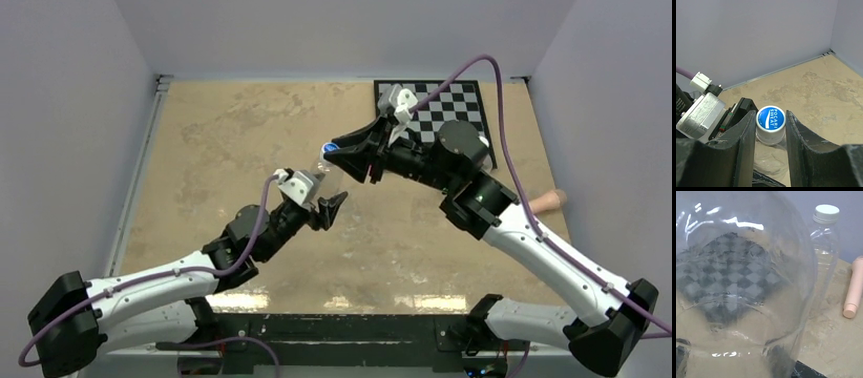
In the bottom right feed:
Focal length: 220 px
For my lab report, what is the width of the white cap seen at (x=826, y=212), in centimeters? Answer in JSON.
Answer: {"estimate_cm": 3.7}
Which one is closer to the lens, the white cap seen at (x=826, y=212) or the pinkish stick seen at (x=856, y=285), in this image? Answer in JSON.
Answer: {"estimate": "white cap"}
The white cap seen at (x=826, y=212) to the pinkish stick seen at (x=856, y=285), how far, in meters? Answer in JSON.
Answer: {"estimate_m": 0.257}
